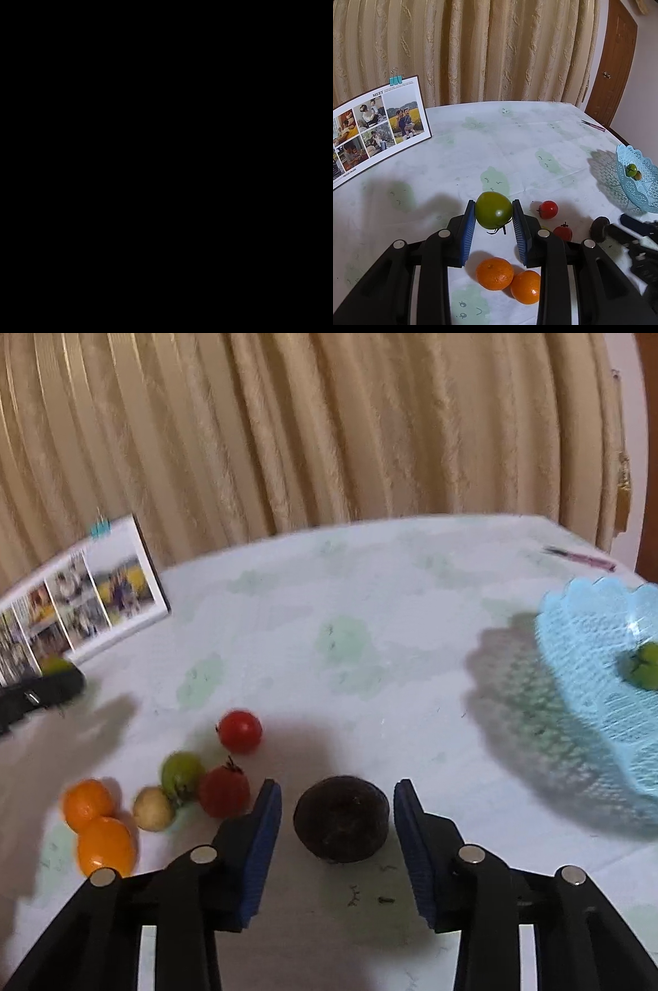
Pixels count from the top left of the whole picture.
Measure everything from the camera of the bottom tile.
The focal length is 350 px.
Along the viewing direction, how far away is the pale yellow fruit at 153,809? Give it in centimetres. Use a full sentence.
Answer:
The camera is separated from the pale yellow fruit at 153,809 by 16.6 centimeters.
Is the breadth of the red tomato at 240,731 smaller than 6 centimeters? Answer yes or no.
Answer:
Yes
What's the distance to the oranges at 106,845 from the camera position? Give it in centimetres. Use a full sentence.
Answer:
The range from the camera to the oranges at 106,845 is 14.5 centimeters.
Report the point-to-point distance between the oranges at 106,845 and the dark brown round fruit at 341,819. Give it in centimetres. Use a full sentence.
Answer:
Between the oranges at 106,845 and the dark brown round fruit at 341,819, the distance is 12.9 centimeters.
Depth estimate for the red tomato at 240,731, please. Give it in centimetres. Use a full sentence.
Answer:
The red tomato at 240,731 has a depth from the camera of 20.0 centimeters.
